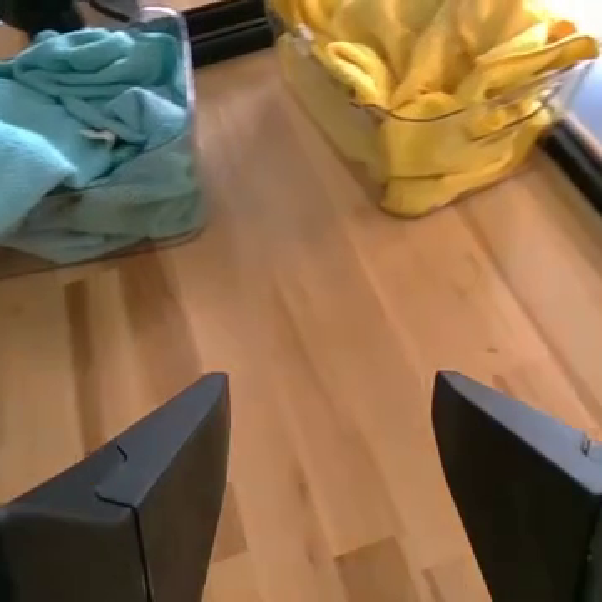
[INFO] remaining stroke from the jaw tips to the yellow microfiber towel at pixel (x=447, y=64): 29.4 cm
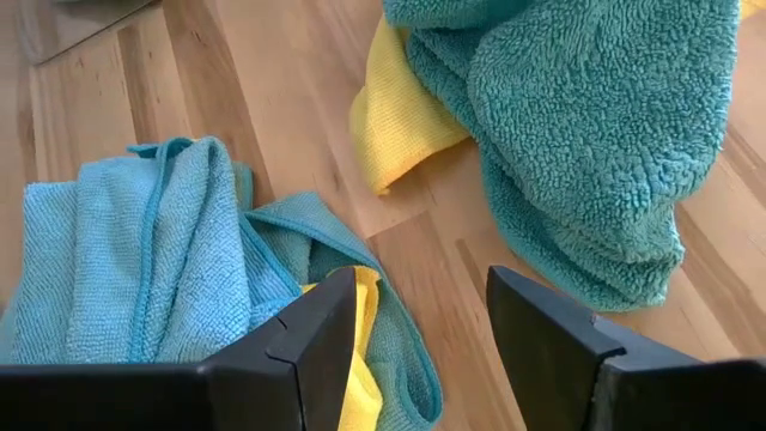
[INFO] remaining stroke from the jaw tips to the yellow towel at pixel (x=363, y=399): 2.5 cm
